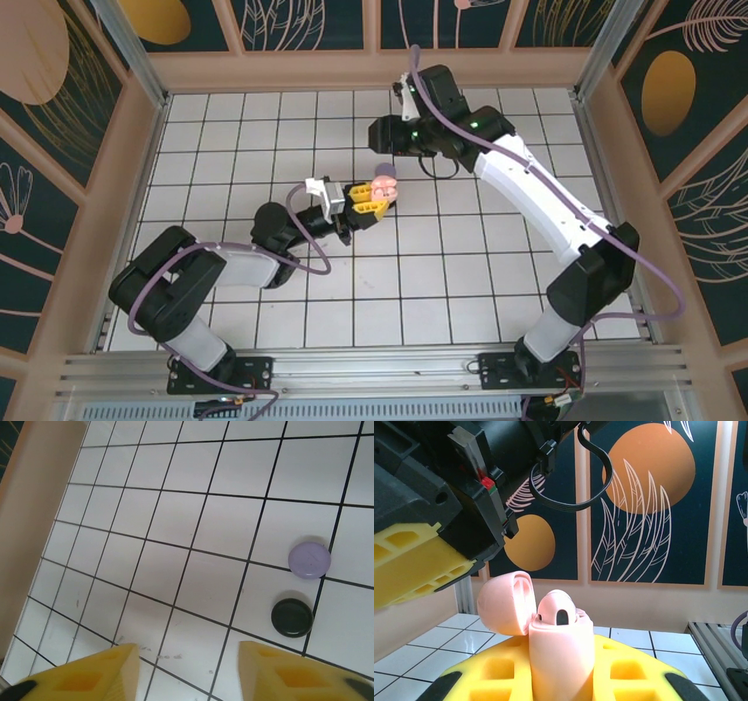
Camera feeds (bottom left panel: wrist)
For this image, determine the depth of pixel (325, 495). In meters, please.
0.335 m
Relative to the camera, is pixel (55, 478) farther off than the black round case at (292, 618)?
yes
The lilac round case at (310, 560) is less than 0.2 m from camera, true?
no
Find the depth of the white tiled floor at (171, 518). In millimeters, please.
445 mm
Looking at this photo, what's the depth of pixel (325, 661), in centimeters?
29.3 cm
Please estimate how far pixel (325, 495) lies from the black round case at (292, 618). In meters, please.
0.174 m
